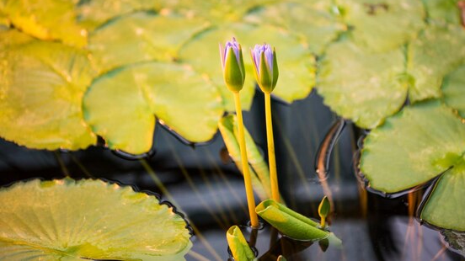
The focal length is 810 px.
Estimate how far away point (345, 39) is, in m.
1.206
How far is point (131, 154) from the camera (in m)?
1.062
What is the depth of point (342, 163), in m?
1.037
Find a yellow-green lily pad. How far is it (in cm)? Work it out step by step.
Pixel: (150, 102)
Edge pixels: (82, 107), (221, 100)
Span in pixels = sqrt((221 - 82)^2 + (107 - 100)^2) = 139 px
True span ≈ 18.6 cm
Depth = focal length * true span / span in pixels = 810 * 18.6 / 139 = 108.4 cm
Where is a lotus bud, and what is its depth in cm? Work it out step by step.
Pixel: (232, 66)
Edge pixels: (232, 38), (236, 92)
Span in pixels = sqrt((236 - 232)^2 + (92 - 38)^2) = 54 px
True span ≈ 5.6 cm
Depth = focal length * true span / span in pixels = 810 * 5.6 / 54 = 84.0 cm
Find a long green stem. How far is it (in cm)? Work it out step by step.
Pixel: (246, 162)
Edge pixels: (236, 93), (254, 227)
Span in pixels = sqrt((254 - 236)^2 + (227 - 93)^2) = 135 px
True span ≈ 15.7 cm
Depth = focal length * true span / span in pixels = 810 * 15.7 / 135 = 94.2 cm
